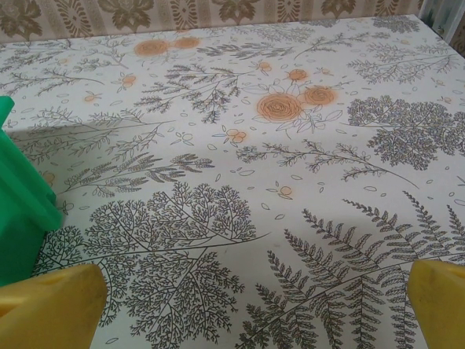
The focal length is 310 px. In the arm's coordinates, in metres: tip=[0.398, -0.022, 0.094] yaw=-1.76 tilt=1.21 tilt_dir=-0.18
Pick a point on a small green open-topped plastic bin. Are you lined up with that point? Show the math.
Small green open-topped plastic bin: pixel (28, 213)
Where the gripper would land if lowered straight down: (260, 345)
Error right in the picture ≈ -0.128 m
Error up in the picture ≈ 0.059 m
Picture right, in the arm's axes = (cos(yaw), sin(yaw)) = (cos(-1.76), sin(-1.76)) = (-0.188, -0.982)
Picture up, in the arm's axes = (-sin(yaw), cos(yaw)) = (0.982, -0.188)
Move = error right × picture right + error up × picture up = -0.128 × (-0.188, -0.982) + 0.059 × (0.982, -0.188) = (0.082, 0.115) m
Target = tip + move = (0.398, -0.022) + (0.082, 0.115) = (0.480, 0.093) m
Length of the move = √(0.082² + 0.115²) = 0.141 m
Lined up (within 0.02 m)? 0.141 ≥ 0.02, so no
